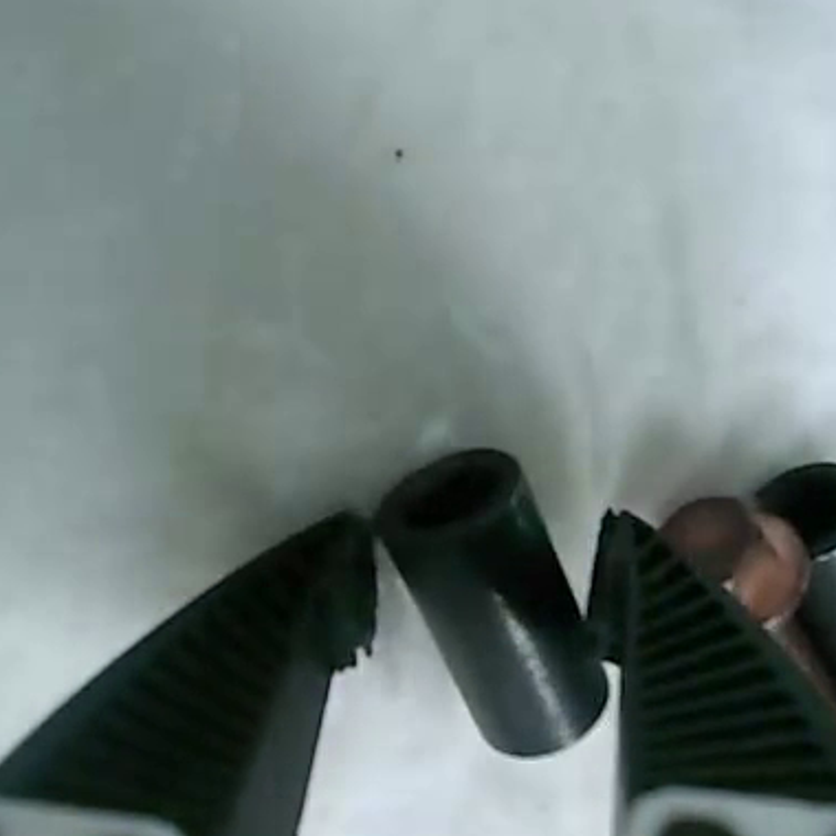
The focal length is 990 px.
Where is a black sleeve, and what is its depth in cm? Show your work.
Position in the image: (493, 595)
Opposite edges: (431, 465), (570, 744)
Apparent size = √((570 − 431)² + (744 − 465)²) = 312 px
True size ≈ 4.0 cm
Depth = focal length × true size ÷ apparent size = 990 × 4.0 ÷ 312 = 12.7 cm
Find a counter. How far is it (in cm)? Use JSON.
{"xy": [155, 179], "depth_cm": 10.6}
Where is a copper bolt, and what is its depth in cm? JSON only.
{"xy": [735, 559], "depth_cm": 14.0}
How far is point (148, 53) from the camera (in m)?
0.102
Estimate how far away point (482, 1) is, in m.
0.113
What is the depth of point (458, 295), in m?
0.124
